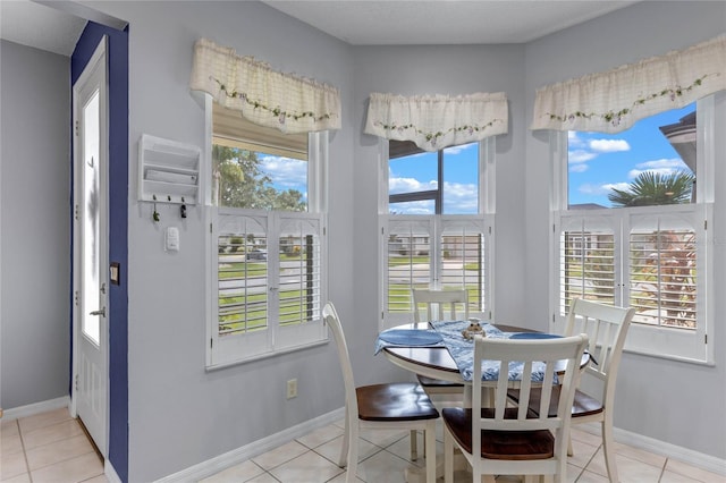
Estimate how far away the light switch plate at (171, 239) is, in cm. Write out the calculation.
Opposite edges: (172, 226), (172, 251)
True size ≈ 13.2 cm
Size in pixels = 251 - 226 = 25 px
Focal length ≈ 390 px
Distance = focal length · true size / size in pixels = 390 · 13.2 / 25 = 205.9 cm
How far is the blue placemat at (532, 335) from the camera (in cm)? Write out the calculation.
Opposite edges: (509, 336), (562, 336)
True size ≈ 31.3 cm
Size in pixels = 562 - 509 = 53 px
Distance = focal length · true size / size in pixels = 390 · 31.3 / 53 = 230.3 cm
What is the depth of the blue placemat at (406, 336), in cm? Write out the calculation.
Opposite edges: (378, 337), (441, 338)
True size ≈ 36.3 cm
Size in pixels = √((441 - 378)² + (338 - 337)²) = 63 px
Distance = focal length · true size / size in pixels = 390 · 36.3 / 63 = 224.7 cm
